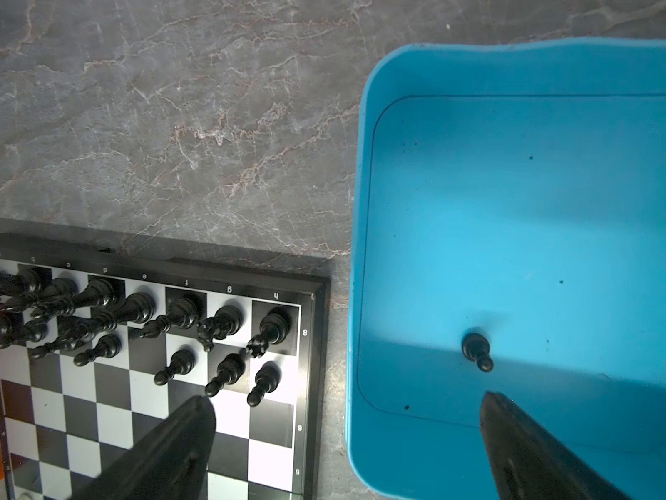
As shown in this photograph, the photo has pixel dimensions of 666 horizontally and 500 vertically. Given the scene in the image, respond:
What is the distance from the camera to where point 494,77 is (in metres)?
0.122

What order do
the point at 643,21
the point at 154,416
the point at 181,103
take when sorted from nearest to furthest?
1. the point at 643,21
2. the point at 181,103
3. the point at 154,416

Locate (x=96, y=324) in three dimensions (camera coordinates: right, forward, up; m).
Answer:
(-0.133, 0.165, -0.039)

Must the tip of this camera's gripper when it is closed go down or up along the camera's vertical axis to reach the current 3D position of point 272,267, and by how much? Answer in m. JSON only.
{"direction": "up", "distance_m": 0.039}

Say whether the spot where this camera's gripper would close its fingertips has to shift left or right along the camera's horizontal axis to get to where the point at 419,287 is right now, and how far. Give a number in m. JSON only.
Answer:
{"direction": "right", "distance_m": 0.050}

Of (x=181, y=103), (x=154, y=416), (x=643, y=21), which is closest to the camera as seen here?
(x=643, y=21)

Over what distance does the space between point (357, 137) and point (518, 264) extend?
116 millimetres

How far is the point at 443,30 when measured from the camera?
150 millimetres

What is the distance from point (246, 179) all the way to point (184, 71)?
76 millimetres

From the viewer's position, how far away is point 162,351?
0.202m

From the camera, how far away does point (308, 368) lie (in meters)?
0.179

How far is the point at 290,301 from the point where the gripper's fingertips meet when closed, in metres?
0.088

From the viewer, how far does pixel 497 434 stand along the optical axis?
0.083m

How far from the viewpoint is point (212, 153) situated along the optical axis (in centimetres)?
19.1

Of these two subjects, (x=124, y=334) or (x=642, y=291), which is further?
(x=124, y=334)

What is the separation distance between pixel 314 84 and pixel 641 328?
8.90 inches

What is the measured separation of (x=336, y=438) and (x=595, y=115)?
9.47 inches

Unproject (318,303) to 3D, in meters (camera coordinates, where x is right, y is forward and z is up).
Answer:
(-0.008, 0.172, -0.031)

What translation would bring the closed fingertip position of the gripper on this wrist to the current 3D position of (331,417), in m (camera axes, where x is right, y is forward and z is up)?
(-0.004, 0.105, -0.061)

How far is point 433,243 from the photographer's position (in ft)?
0.536

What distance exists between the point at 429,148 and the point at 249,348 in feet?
0.475

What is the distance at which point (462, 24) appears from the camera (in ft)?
0.483

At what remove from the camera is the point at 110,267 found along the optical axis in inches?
7.93

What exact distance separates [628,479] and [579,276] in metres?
0.104

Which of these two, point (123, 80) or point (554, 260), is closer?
point (554, 260)

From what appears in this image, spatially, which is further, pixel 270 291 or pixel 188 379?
pixel 188 379

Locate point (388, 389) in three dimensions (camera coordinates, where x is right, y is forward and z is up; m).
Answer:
(0.037, 0.181, -0.085)
